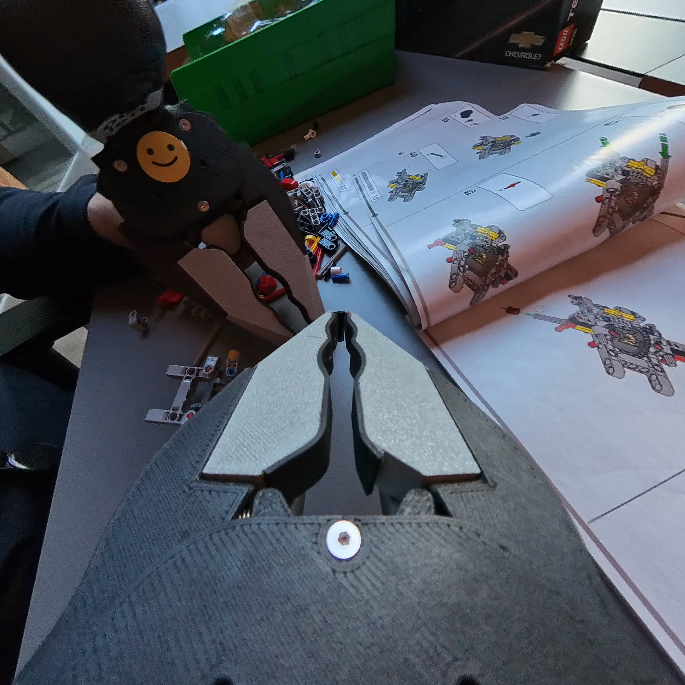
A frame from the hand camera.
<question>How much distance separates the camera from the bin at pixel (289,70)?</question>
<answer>35.7 centimeters</answer>
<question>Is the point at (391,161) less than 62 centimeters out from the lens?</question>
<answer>yes</answer>
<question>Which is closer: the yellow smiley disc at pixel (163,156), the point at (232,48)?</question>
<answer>the yellow smiley disc at pixel (163,156)</answer>
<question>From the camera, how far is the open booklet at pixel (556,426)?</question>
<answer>14.4 centimeters</answer>
